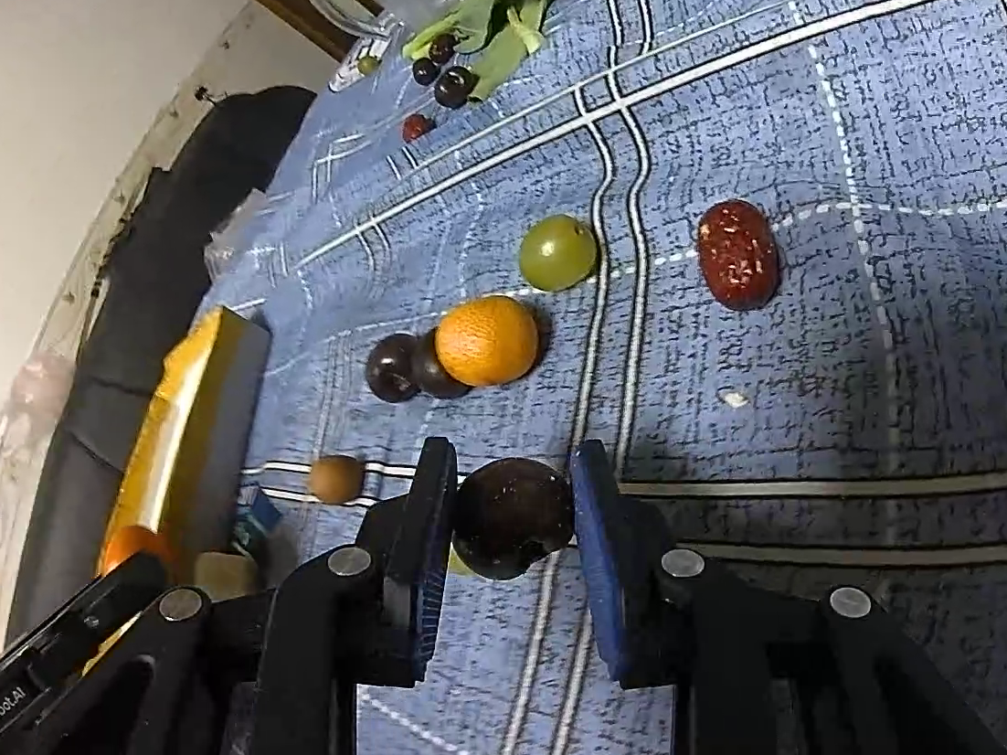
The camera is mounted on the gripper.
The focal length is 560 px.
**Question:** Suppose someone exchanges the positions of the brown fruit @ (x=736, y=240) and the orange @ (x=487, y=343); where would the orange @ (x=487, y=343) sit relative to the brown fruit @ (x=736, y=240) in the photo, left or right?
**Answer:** right

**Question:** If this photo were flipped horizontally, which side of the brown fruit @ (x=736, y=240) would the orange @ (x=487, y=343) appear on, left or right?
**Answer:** right

